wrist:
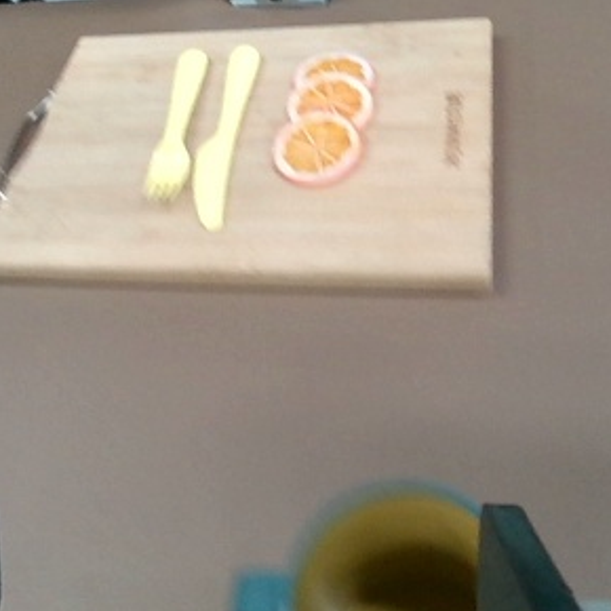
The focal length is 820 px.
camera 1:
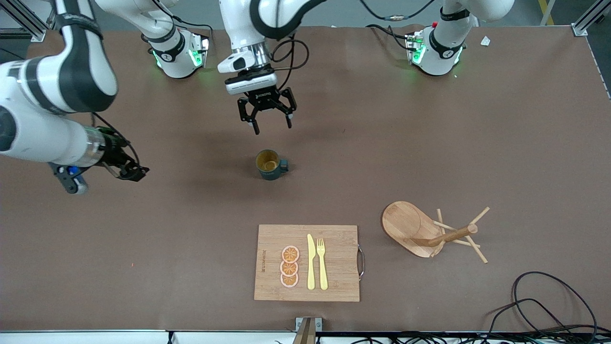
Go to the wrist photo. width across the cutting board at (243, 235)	32.8 cm
